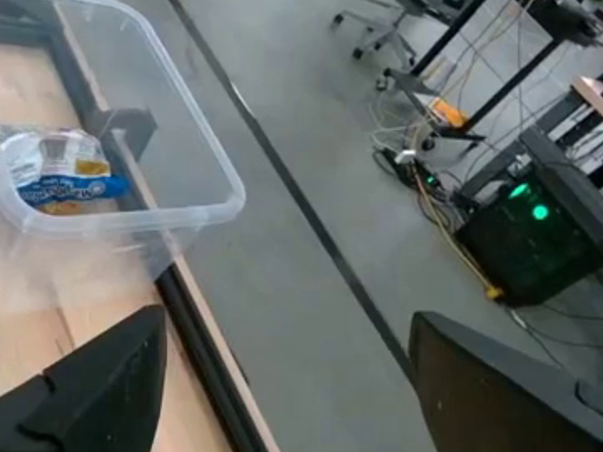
- the camera and the spot at pixel (236,22) more than 4 meters apart? Answer yes or no.
= no
- the camera and the small blue-and-white packet at pixel (60,170) more than 1 meter apart? Answer yes or no.
= no
- the camera and the spot at pixel (518,10) more than 7 meters apart? Answer yes or no.
= no
- the camera and the spot at pixel (329,97) more than 5.6 meters apart? Answer yes or no.
= no
